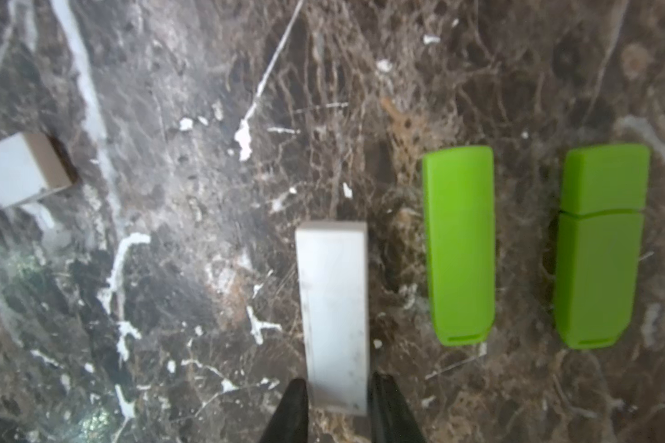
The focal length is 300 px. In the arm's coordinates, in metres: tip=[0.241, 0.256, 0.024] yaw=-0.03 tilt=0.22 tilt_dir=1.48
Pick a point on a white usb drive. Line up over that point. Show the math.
White usb drive: at (333, 312)
Going straight down, the gripper lands at: (343, 393)
Gap right in the picture: about -0.003 m
Gap up in the picture: about 0.029 m
Picture right, in the arm's axes = (cos(yaw), sin(yaw)) = (cos(-0.03), sin(-0.03)) = (1.000, -0.030)
Picture up, in the arm's axes = (-sin(yaw), cos(yaw)) = (0.030, 1.000)
Move = gap right * picture right + gap up * picture up = -0.003 * (1.000, -0.030) + 0.029 * (0.030, 1.000) = (-0.002, 0.029) m
Goal = tip + move = (0.241, 0.256) + (-0.002, 0.029) = (0.239, 0.285) m
Length of the move = sqrt((-0.002)^2 + 0.029^2) = 0.029 m
Lined up to begin with (within 0.02 m)? 0.029 >= 0.02, so no
